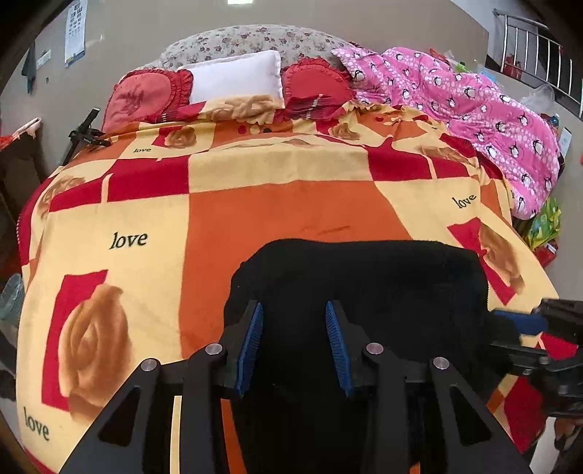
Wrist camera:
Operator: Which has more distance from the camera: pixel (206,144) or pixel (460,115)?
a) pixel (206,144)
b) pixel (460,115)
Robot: b) pixel (460,115)
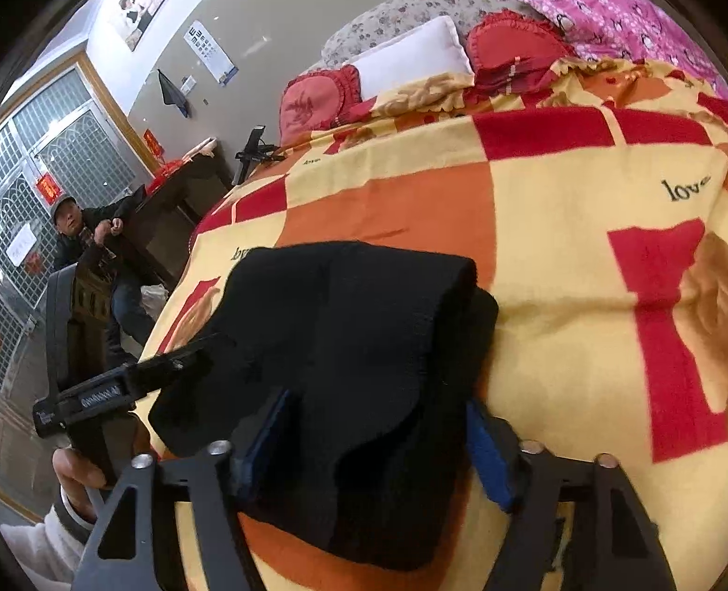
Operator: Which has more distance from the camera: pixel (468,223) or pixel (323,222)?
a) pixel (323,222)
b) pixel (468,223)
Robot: a) pixel (323,222)
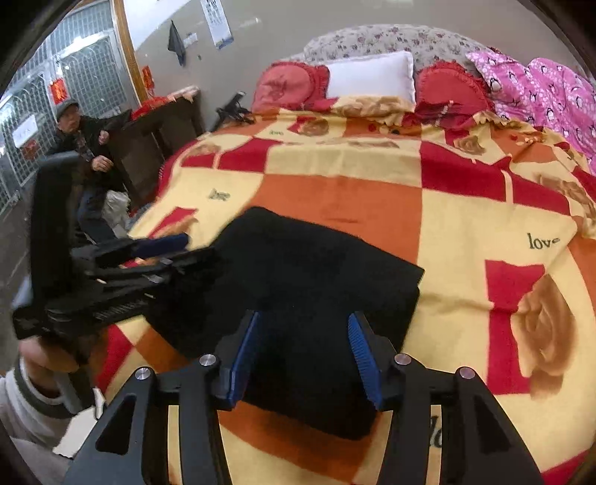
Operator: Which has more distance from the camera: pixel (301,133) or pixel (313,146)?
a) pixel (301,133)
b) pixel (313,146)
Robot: a) pixel (301,133)
